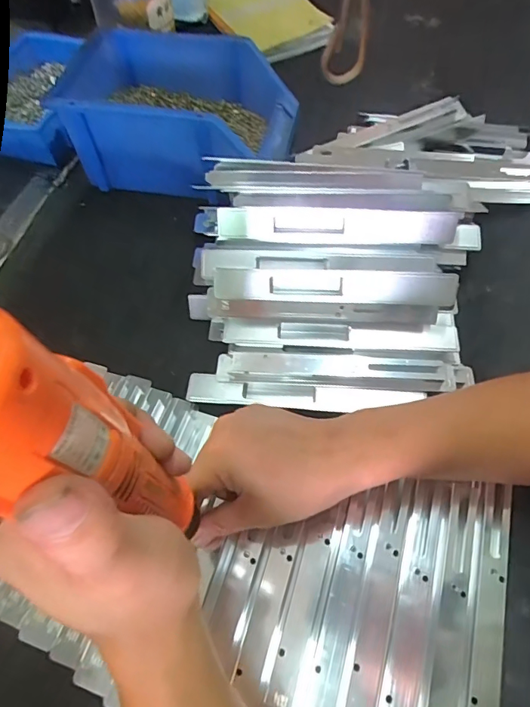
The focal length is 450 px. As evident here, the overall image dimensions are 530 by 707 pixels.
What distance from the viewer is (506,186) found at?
501 millimetres

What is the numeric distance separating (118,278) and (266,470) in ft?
0.968

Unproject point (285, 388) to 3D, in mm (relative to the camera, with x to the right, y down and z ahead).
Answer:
(19, 32, 410)

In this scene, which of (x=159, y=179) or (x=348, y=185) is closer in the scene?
(x=348, y=185)

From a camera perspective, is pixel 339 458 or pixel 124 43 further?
pixel 124 43

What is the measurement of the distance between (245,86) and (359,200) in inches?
10.56

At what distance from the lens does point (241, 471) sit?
0.291 meters

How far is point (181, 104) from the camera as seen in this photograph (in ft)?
1.831

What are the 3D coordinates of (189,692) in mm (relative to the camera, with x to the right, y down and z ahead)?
(-32, 145, 195)

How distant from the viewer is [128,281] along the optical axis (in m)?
0.487

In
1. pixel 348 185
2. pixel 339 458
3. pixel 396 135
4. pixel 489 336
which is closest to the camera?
pixel 339 458

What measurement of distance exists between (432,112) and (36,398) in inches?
20.88

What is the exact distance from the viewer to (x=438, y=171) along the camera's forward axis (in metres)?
0.473

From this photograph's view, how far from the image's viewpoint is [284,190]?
39.2cm

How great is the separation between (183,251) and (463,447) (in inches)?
13.77

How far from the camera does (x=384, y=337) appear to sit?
42.3 cm

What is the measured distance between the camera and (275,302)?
406 millimetres

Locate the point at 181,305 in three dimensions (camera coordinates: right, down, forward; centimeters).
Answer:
(-8.6, -5.0, 47.0)

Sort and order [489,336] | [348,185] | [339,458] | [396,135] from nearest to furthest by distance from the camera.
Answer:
[339,458] < [348,185] < [489,336] < [396,135]

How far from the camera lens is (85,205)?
543 mm

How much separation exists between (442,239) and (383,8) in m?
0.542

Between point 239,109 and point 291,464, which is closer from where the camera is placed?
point 291,464

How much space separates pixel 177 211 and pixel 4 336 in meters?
0.452
